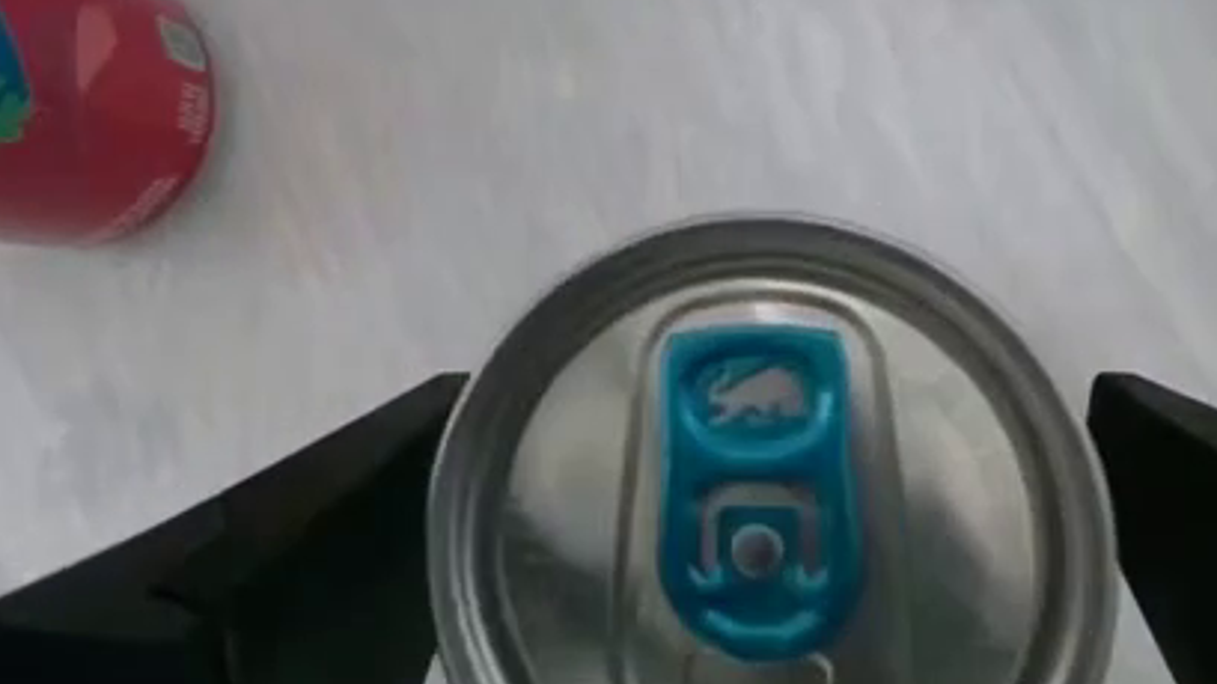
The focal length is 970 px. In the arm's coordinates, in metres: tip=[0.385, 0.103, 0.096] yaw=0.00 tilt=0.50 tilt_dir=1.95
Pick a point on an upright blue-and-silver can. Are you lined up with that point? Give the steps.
Upright blue-and-silver can: at (769, 515)
Going straight down, the gripper lands at: (801, 425)
Gap right in the image ≈ 0.001 m
Gap up in the image ≈ -0.005 m
Image right, in the arm's axes = (cos(yaw), sin(yaw)) = (cos(0.00), sin(0.00)) = (1.000, 0.000)
Image up, in the arm's axes = (-sin(yaw), cos(yaw)) = (0.000, 1.000)
Move = gap right × image right + gap up × image up = 0.001 × (1.000, 0.000) + (-0.005) × (0.000, 1.000) = (0.001, -0.005) m
New position = tip + move = (0.385, 0.103) + (0.001, -0.005) = (0.386, 0.098) m
Length of the move = √(0.001² + (-0.005)²) = 0.005 m
Lined up (within 0.02 m)? 0.005 < 0.02, so yes
